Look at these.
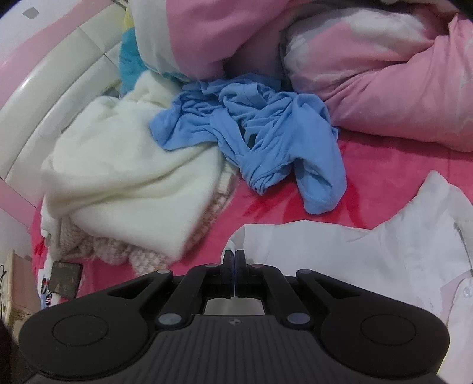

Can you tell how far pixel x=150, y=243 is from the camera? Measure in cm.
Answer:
21.1 centimeters
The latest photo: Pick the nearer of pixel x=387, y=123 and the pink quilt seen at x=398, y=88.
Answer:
the pink quilt seen at x=398, y=88
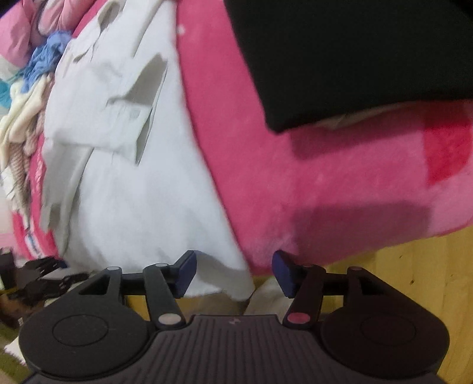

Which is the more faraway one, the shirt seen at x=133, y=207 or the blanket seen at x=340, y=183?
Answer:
the shirt
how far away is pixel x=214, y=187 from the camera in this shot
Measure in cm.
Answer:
15.3 centimeters
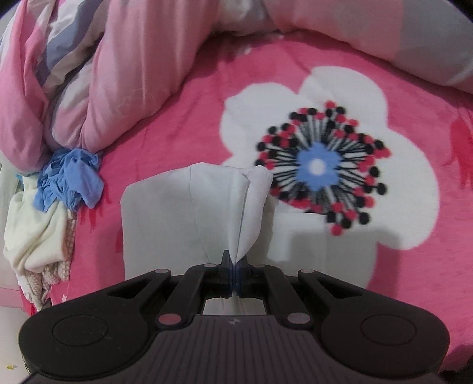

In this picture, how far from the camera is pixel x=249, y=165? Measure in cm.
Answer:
21.7 centimeters
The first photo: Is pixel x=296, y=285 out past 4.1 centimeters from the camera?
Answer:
yes
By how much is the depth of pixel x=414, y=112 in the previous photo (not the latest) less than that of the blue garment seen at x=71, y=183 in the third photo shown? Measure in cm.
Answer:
22.0 centimeters
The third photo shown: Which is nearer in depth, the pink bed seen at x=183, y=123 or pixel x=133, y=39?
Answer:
pixel x=133, y=39
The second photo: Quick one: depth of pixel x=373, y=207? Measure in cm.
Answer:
11.2 centimeters
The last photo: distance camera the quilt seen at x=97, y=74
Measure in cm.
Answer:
21.7 centimeters
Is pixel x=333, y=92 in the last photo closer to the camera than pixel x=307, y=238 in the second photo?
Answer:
no
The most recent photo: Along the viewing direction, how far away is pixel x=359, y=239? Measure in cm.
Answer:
15.9 centimeters
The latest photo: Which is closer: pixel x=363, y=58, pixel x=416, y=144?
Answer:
pixel x=416, y=144
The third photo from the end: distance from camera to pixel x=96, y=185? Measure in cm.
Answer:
21.0 centimeters
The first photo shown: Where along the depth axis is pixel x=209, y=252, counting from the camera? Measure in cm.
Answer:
22.0 centimeters
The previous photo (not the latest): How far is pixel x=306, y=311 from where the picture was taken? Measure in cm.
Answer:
6.0 centimeters
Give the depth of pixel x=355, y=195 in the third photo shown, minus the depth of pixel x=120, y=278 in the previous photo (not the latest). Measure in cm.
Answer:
9.2 centimeters
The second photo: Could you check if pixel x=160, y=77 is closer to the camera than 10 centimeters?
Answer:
no
